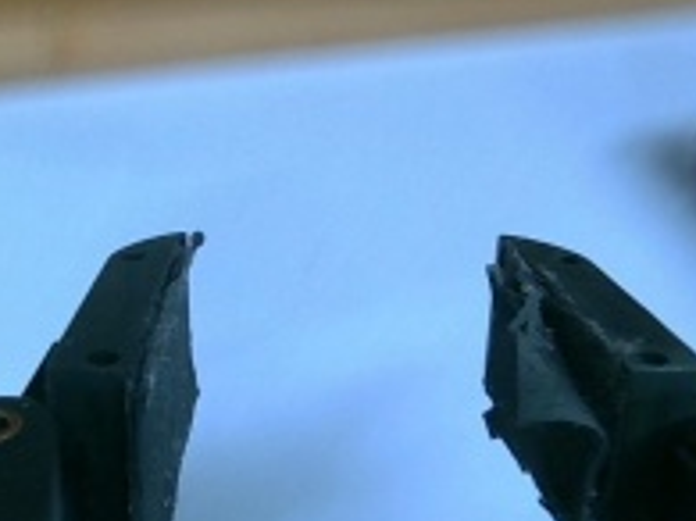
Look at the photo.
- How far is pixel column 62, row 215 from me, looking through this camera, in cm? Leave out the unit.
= 18.6
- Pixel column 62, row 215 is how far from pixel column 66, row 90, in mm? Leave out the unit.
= 48
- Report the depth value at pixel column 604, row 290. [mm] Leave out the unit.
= 91
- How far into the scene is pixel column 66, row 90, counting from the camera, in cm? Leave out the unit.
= 21.4
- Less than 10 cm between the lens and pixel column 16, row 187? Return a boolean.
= False
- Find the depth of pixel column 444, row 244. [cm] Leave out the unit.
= 22.2
